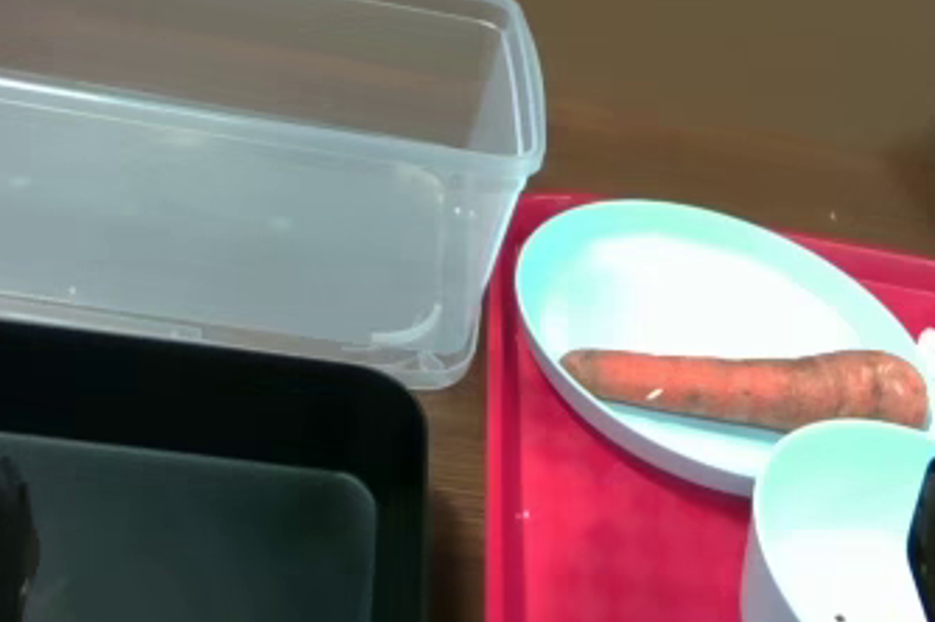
1. From the viewpoint of someone looking out from the camera, is the carrot at pixel (729,388) on their right or left?
right
2. Suppose the image is mirrored so that its top and bottom trade places. Is the carrot at pixel (729,388) then on the left or right side?
right
